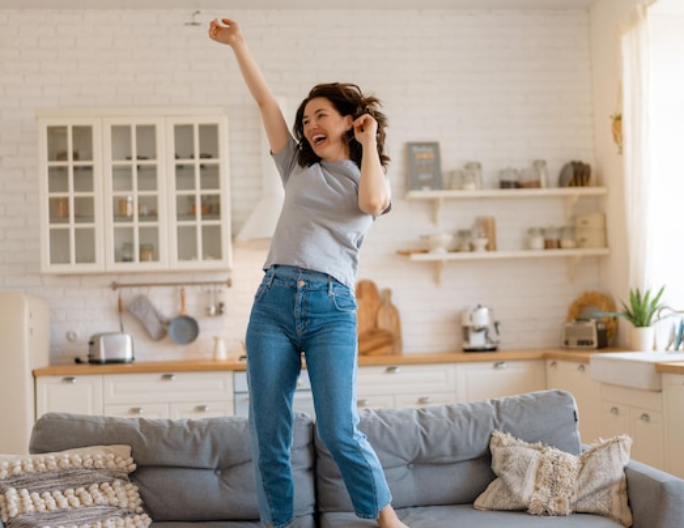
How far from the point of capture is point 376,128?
267cm

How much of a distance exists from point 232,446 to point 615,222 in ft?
11.6

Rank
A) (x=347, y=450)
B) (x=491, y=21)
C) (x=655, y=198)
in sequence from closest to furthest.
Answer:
(x=347, y=450) → (x=655, y=198) → (x=491, y=21)

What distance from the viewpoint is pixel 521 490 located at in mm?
2824

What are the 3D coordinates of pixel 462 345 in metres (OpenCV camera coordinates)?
(0.77, 0.52, 5.86)

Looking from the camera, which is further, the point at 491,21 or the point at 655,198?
the point at 491,21

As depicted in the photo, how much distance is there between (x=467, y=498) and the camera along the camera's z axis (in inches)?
118

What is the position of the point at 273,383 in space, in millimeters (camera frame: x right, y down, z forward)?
(-194, 341, 2632)

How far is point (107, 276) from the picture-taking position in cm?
576

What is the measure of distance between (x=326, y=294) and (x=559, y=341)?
366cm

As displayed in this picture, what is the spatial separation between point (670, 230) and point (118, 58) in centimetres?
350

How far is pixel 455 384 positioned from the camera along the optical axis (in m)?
5.30

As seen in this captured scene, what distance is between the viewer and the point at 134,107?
5624mm

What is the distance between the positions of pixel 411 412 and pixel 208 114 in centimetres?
301

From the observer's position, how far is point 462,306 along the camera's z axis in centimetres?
593

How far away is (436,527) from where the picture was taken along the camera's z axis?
8.83ft

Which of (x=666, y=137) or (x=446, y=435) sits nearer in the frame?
(x=446, y=435)

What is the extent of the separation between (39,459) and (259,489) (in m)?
0.66

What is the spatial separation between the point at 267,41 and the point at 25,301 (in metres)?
2.22

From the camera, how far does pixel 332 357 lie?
2607mm

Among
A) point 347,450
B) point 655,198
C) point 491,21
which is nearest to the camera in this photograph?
point 347,450

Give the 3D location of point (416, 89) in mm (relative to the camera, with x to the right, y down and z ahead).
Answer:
(481, -1125, 5981)
